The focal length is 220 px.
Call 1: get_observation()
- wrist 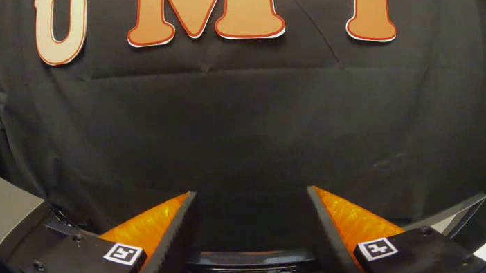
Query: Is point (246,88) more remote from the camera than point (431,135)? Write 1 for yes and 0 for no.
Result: 0
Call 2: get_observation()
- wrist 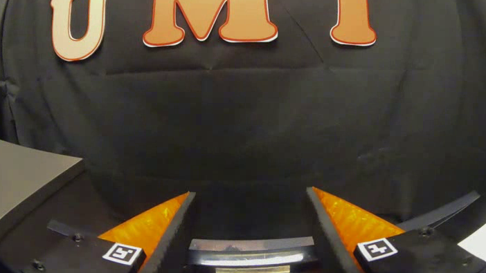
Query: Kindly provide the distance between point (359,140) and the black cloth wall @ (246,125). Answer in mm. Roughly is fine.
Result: 382 millimeters
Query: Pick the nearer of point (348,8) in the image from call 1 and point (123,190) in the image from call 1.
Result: point (348,8) in the image from call 1
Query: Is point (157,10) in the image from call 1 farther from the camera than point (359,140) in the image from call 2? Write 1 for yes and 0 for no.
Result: 0
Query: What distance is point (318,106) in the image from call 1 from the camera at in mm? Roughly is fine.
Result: 518 millimeters
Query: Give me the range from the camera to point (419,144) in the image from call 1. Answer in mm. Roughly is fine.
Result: 590 millimeters
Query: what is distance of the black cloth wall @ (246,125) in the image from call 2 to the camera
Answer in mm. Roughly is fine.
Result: 635 millimeters
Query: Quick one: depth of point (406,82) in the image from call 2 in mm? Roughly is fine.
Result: 598 millimeters
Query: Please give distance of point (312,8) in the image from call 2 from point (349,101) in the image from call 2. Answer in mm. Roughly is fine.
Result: 337 millimeters
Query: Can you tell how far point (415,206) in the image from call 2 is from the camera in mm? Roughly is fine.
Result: 832 millimeters
